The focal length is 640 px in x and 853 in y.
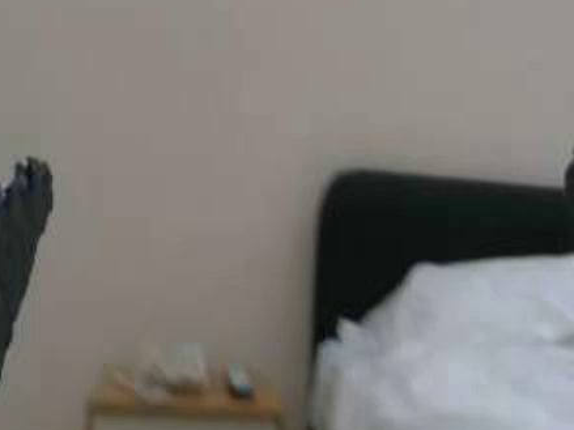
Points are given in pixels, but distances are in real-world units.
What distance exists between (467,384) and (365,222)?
66.3cm

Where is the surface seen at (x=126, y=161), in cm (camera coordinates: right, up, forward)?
(-40.6, 10.1, 157.4)

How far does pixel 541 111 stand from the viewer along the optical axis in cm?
176.4

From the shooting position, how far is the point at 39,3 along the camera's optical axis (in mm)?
1532

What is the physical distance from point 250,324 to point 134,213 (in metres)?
0.364

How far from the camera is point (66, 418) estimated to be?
1550 mm

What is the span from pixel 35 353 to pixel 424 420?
3.312 feet

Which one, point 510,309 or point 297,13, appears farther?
point 297,13

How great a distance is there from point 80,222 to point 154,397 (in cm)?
46.7

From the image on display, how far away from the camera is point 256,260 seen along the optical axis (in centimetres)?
163.6

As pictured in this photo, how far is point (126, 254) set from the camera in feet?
5.167

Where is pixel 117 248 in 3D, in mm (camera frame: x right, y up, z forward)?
(-427, -63, 1571)

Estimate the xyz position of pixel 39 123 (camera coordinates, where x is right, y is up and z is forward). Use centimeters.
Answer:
(-61.3, 17.0, 153.7)

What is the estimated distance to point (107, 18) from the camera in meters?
1.560

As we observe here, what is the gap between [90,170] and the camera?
1.559 meters

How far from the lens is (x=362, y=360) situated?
1352mm

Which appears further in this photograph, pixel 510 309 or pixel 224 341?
pixel 224 341

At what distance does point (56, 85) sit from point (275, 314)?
2.293 ft

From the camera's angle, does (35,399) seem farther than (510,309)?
Yes

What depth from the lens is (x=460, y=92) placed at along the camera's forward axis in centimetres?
172.2

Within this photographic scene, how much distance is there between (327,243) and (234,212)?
243 millimetres
